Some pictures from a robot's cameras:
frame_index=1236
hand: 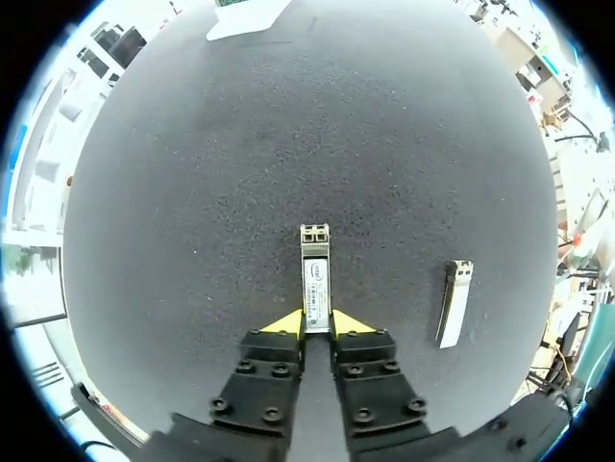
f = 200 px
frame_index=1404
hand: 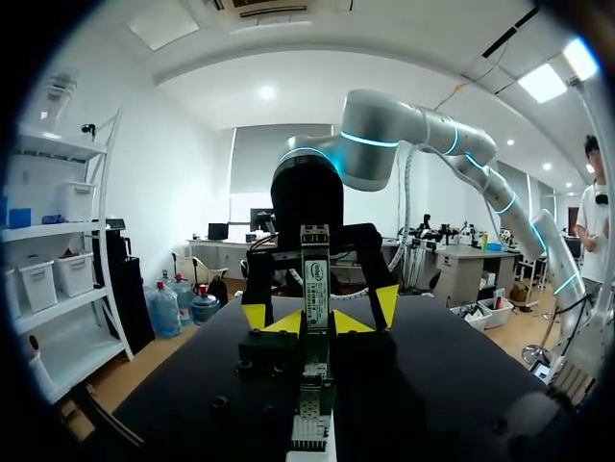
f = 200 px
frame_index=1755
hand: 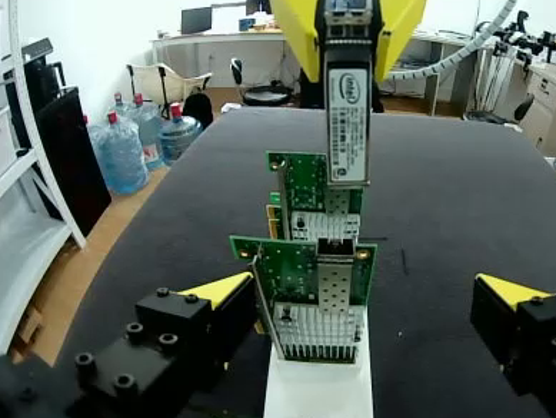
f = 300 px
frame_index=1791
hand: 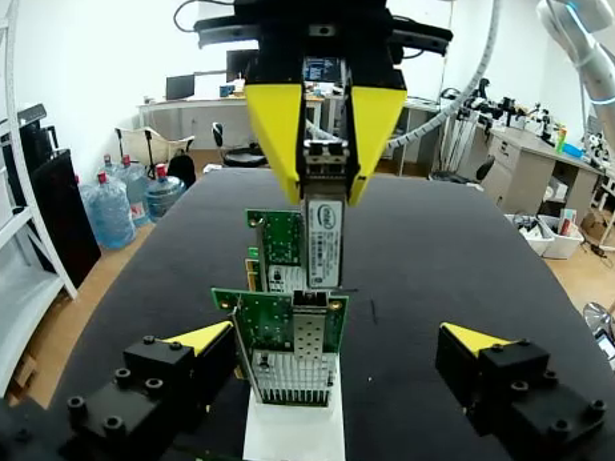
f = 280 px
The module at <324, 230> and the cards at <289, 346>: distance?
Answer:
It's about 0.072 metres.
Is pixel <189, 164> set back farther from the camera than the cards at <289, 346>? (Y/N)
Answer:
Y
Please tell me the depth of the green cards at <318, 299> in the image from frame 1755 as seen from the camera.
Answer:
The green cards at <318, 299> in the image from frame 1755 sits about 0.154 metres away.
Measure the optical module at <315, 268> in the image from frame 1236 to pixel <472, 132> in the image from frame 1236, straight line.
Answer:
The distance is about 0.165 metres.
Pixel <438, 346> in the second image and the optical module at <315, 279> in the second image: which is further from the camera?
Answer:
Pixel <438, 346> in the second image is more distant.
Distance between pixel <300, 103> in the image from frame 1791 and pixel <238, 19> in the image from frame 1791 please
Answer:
~0.078 metres
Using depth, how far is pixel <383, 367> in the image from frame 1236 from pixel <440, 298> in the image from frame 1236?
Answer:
Roughly 0.068 metres.
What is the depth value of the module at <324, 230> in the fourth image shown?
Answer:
I'd estimate 0.120 metres.
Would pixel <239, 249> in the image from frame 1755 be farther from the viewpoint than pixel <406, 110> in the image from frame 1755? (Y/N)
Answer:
N
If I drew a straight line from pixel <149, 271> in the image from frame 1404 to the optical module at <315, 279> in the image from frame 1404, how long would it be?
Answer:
Approximately 2.398 metres.
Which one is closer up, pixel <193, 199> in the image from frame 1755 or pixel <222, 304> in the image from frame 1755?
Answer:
pixel <222, 304> in the image from frame 1755
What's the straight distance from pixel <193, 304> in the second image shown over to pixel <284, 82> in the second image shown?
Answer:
Estimated: 2.348 metres.
